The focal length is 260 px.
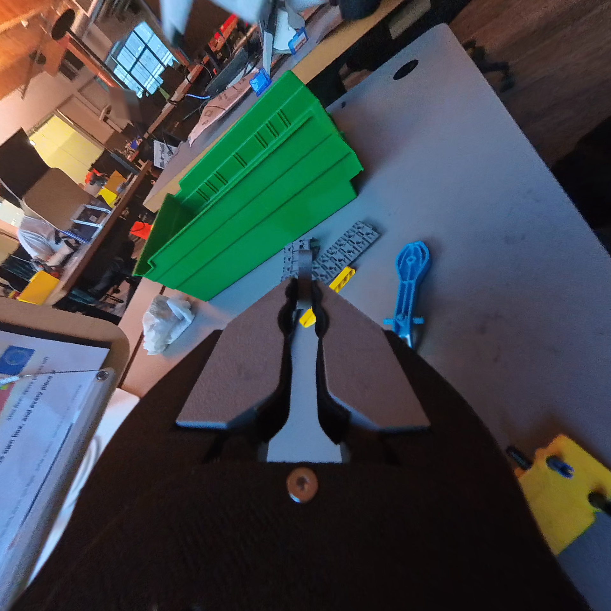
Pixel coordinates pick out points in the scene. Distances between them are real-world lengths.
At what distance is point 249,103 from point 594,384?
2.085 ft

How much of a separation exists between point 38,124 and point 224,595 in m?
7.842

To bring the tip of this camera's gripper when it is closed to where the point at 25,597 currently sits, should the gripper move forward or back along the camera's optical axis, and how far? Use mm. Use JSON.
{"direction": "back", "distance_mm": 112}

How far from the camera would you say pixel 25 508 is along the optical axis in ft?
0.774

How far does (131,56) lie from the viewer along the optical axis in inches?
194.75

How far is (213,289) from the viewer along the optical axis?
0.371 m

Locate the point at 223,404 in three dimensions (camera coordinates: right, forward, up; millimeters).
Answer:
(-22, 69, -27)

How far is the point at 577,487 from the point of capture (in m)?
0.104

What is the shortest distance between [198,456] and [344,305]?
0.073m

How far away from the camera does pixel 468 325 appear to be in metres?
0.166

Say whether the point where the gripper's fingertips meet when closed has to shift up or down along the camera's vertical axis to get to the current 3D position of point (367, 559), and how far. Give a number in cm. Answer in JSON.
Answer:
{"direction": "down", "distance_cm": 5.6}

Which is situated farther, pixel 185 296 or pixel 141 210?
pixel 141 210

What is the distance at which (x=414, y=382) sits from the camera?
75 millimetres

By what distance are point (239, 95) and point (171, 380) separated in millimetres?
667

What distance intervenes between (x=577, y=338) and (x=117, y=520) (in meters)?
0.196

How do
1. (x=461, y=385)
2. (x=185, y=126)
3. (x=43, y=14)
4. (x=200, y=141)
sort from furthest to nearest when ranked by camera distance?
(x=43, y=14)
(x=185, y=126)
(x=200, y=141)
(x=461, y=385)

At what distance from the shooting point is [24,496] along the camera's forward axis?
0.239m

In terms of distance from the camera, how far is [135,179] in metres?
1.862

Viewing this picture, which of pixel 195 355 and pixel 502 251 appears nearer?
pixel 195 355

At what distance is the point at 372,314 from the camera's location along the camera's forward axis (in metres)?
0.212

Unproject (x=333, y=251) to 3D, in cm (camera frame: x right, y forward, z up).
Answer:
(2.9, 26.5, 5.6)

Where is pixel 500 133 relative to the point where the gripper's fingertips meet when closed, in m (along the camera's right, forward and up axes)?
(0.168, 0.069, 0.134)

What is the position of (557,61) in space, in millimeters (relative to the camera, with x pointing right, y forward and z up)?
(1051, 1070, 1018)

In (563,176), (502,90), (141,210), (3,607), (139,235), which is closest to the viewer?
(3,607)

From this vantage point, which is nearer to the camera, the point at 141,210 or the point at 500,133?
the point at 500,133

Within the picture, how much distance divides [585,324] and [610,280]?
0.092ft

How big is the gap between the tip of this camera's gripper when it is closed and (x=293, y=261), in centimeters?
14.5
